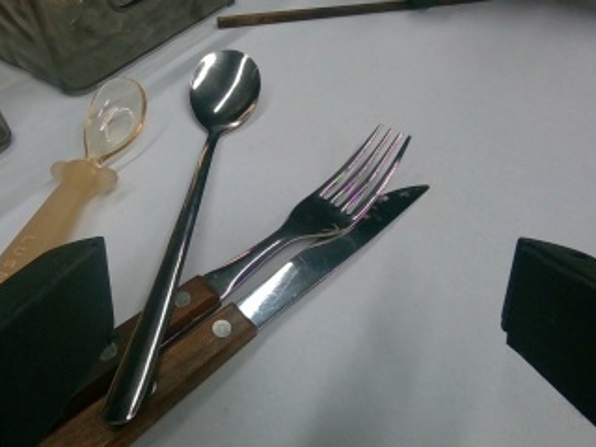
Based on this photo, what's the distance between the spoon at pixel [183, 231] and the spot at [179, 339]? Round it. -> 4 cm
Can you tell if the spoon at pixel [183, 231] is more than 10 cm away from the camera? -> Yep
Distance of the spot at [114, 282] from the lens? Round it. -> 14 cm
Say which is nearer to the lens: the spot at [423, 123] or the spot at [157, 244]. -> The spot at [157, 244]
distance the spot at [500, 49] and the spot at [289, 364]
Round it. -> 27 cm
